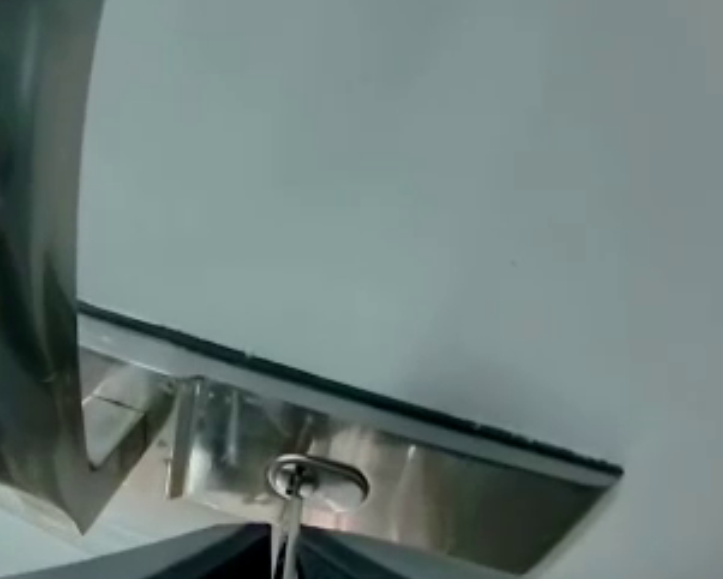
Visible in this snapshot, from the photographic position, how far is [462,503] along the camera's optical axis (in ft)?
0.399

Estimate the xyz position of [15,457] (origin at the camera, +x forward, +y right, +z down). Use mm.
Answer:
(44, -64, 31)

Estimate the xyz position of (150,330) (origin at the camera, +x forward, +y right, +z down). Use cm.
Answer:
(9.8, -6.4, 1.1)

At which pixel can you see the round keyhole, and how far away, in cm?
(296, 479), 11.4 cm

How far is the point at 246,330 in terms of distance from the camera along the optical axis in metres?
0.101

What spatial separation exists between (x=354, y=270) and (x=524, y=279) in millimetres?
48

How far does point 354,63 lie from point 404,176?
0.098 feet

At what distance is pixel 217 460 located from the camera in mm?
110

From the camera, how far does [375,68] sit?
3.30 inches

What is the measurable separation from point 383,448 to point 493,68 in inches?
4.38

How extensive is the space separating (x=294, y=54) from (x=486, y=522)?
0.552ft

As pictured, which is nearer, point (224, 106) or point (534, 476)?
point (224, 106)

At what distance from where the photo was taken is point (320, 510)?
0.125 meters

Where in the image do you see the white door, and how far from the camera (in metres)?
(522, 87), 0.087 metres

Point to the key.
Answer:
(279,541)

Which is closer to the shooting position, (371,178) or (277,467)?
(371,178)

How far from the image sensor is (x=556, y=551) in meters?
0.140

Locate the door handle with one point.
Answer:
[20, 279]

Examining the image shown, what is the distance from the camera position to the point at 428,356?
107 millimetres

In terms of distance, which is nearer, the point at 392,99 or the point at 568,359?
the point at 392,99

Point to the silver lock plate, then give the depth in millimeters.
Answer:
(479, 488), 119 millimeters

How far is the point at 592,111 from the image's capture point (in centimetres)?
8.9
